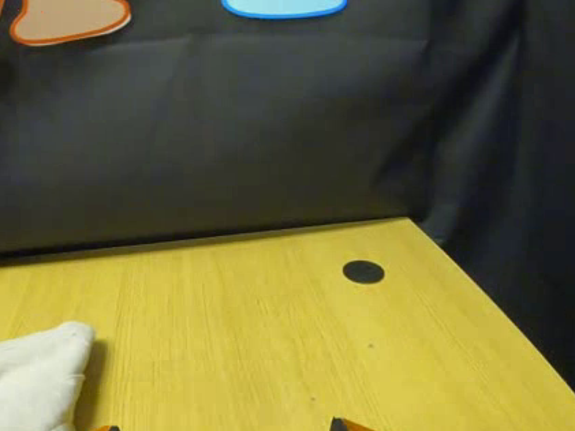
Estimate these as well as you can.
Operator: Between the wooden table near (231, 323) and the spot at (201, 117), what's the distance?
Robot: 0.287 metres
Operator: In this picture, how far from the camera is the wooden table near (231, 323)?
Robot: 0.505 metres
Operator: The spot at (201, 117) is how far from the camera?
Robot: 0.522 metres
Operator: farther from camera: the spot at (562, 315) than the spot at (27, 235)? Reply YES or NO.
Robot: YES
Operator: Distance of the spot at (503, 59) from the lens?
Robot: 0.606 metres
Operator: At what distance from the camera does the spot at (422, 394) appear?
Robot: 0.414 metres
